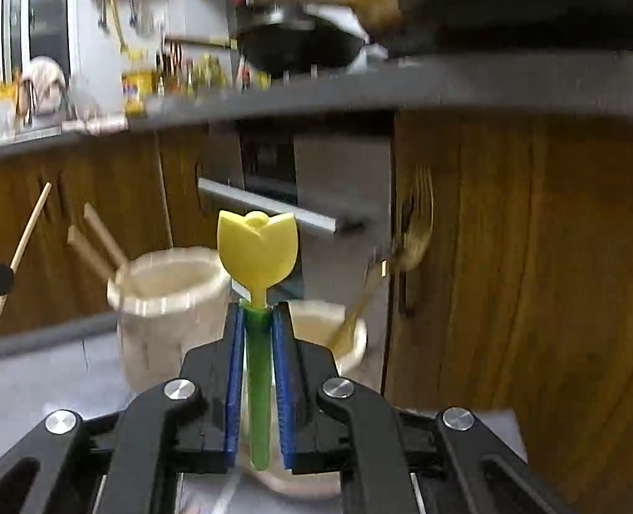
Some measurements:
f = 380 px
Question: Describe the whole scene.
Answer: A black gripper with blue pads holds a utensil with a green handle and a yellow tulip-shaped top. Behind it are pale containers holding utensils, in a kitchen with wooden cabinets, a steel oven and a dark countertop. A pan, bottles and other kitchen items sit on the counter.

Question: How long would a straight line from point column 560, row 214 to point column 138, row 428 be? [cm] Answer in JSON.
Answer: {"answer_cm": 33.1}

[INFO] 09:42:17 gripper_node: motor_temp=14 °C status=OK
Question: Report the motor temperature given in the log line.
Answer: The motor temperature is 14 °C.

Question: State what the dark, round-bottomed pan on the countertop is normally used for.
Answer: It is normally used for frying or stir-frying food.

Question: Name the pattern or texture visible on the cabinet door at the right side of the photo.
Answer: Brown wood grain

